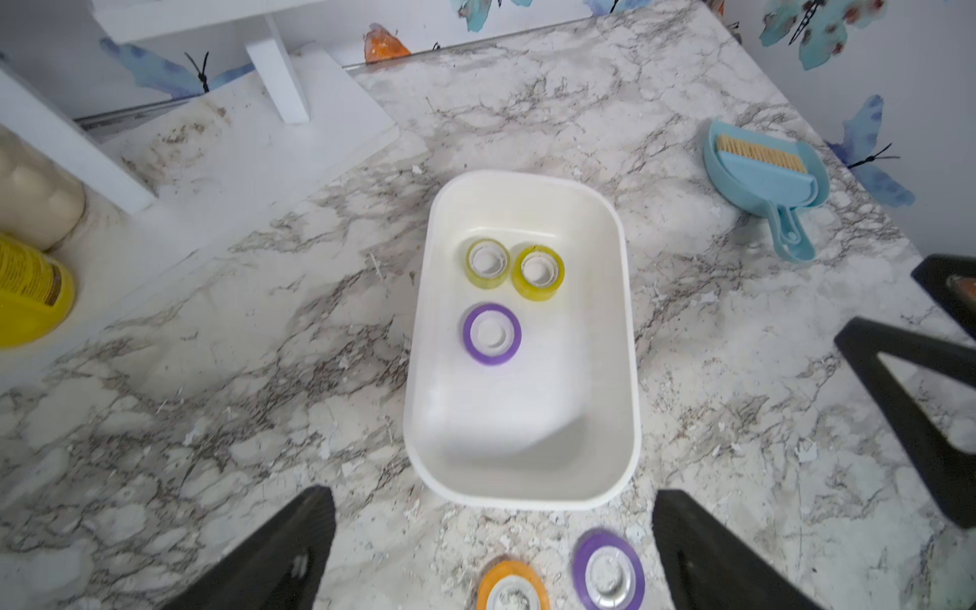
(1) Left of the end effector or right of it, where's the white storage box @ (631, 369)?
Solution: right
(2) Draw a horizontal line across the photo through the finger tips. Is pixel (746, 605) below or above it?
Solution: below
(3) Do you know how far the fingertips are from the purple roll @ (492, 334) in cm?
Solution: 21.1
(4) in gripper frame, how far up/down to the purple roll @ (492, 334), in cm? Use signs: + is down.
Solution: 6.7
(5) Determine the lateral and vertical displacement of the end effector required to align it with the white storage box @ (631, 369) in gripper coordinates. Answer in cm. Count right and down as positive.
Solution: [9.8, 5.5]
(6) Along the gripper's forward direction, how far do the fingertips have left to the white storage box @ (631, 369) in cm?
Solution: 13.5
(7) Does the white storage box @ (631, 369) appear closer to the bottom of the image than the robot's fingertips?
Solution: no
